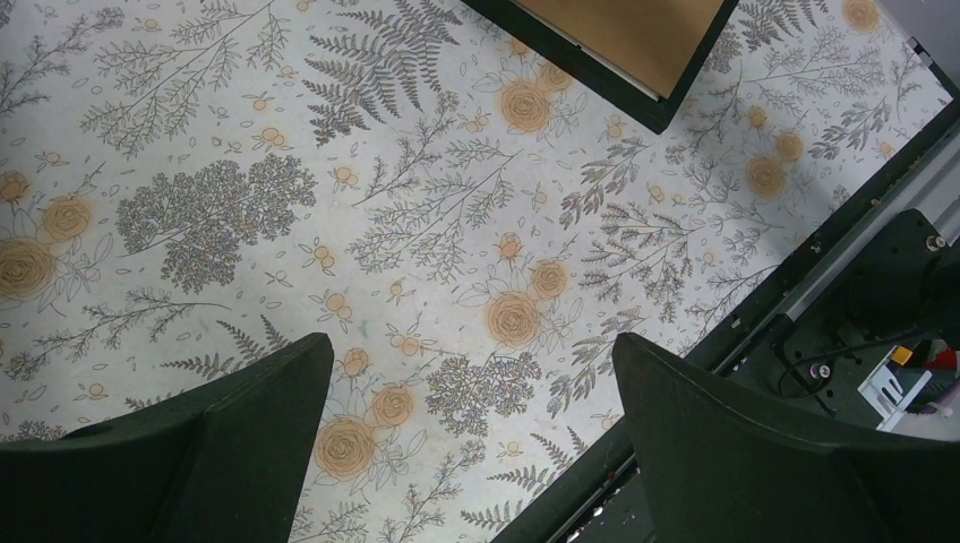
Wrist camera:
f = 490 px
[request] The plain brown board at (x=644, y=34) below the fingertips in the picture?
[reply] No.
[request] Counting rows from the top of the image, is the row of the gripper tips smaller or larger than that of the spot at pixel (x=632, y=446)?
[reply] The row number is smaller for the gripper tips.
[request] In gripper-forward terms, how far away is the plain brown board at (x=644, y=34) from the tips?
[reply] About 0.340 meters along the axis.
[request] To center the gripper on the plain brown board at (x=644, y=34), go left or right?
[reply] From what I can see, right.
